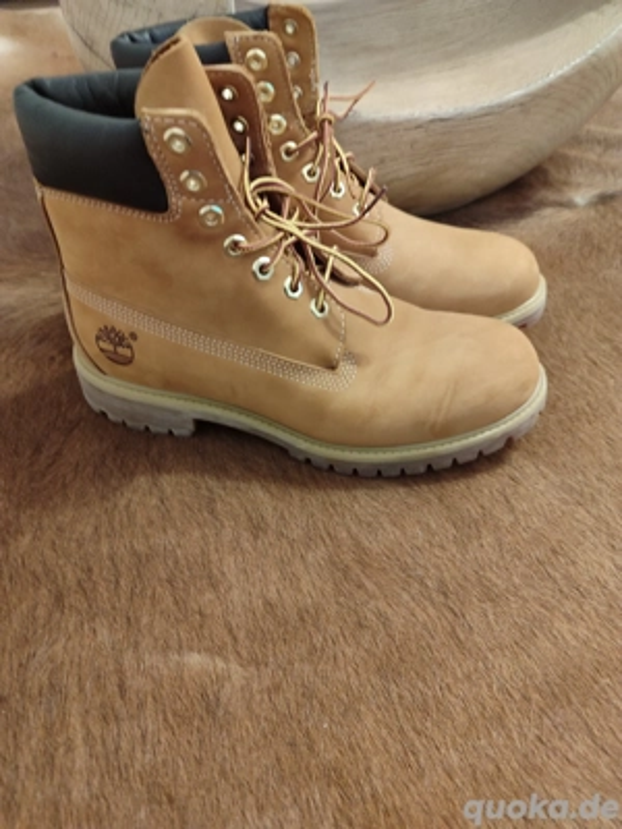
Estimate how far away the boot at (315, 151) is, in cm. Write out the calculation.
Edges: (172, 22), (535, 319)
Physical size ≈ 33.1 cm
Apparent size = √((535 - 172)² + (319 - 22)²) = 469 px
Focal length ≈ 600 px
Distance = focal length × physical size / apparent size = 600 × 33.1 / 469 = 42.3 cm
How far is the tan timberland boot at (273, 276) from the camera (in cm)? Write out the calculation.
Edges: (20, 84), (435, 469)
Physical size ≈ 30.7 cm
Apparent size = √((435 - 20)² + (469 - 84)²) = 566 px
Distance = focal length × physical size / apparent size = 600 × 30.7 / 566 = 32.5 cm
